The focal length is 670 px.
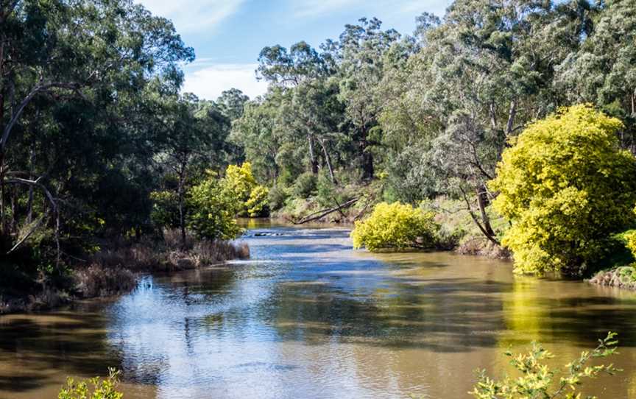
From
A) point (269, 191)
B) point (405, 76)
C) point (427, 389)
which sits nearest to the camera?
point (427, 389)

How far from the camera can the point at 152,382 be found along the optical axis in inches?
577

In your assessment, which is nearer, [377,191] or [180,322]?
[180,322]

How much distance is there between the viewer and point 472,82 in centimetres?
3850

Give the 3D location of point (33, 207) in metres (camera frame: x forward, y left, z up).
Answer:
(29.33, 12.38, -0.34)

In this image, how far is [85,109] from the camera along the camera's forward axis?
2427 cm

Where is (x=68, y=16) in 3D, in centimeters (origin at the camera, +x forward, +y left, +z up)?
(2481, 920, 673)

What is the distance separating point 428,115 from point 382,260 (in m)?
15.3

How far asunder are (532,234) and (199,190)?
19.4m

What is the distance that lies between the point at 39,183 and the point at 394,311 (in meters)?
13.1

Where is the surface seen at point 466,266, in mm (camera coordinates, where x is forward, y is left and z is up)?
(31938, -7028, -3191)

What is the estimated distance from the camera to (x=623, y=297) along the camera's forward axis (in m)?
22.8

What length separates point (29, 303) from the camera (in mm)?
22734

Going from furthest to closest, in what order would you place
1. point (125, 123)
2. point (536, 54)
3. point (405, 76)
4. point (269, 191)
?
1. point (269, 191)
2. point (405, 76)
3. point (536, 54)
4. point (125, 123)

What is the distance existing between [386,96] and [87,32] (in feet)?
109

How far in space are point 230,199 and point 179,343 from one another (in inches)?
809

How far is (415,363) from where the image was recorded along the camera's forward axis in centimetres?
1585

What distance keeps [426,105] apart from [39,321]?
27.0 m

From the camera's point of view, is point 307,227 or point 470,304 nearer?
point 470,304

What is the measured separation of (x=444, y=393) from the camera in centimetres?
1362

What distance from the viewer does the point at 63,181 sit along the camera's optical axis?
26.0 m

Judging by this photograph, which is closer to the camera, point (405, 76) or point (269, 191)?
point (405, 76)

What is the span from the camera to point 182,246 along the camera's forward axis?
3534 centimetres
